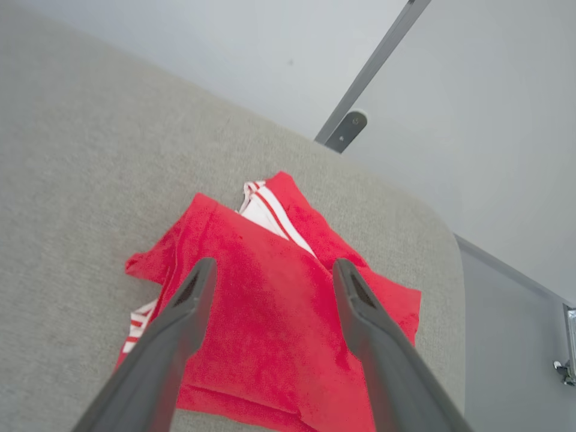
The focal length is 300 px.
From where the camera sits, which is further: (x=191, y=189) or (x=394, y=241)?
(x=394, y=241)

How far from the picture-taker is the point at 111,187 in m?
0.22

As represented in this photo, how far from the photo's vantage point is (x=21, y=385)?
0.16 meters

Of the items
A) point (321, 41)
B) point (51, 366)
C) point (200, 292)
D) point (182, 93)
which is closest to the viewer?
point (200, 292)

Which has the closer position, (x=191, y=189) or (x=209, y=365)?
(x=209, y=365)

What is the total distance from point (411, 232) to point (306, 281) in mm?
188

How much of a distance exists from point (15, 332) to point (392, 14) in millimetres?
514

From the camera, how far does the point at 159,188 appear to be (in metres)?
0.24

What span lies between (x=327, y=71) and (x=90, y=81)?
36.0 cm

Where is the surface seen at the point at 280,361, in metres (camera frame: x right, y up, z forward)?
(-0.006, -0.099, 0.201)

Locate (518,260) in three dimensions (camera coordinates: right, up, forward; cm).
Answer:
(59.9, -11.7, 79.4)

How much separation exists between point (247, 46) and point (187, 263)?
0.43m

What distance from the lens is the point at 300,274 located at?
0.711 ft

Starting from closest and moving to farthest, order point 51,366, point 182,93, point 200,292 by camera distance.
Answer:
point 200,292 → point 51,366 → point 182,93

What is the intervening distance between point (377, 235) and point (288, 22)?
0.34 m

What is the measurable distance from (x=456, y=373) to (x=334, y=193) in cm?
21.4

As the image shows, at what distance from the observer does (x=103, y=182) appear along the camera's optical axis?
22.3 centimetres

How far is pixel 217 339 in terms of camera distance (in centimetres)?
19.3

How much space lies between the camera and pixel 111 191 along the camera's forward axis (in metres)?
0.22

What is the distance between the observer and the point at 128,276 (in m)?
0.21

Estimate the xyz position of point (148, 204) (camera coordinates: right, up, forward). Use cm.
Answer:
(-11.2, 0.9, 23.1)

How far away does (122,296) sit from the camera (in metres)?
0.20

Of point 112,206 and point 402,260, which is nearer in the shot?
point 112,206
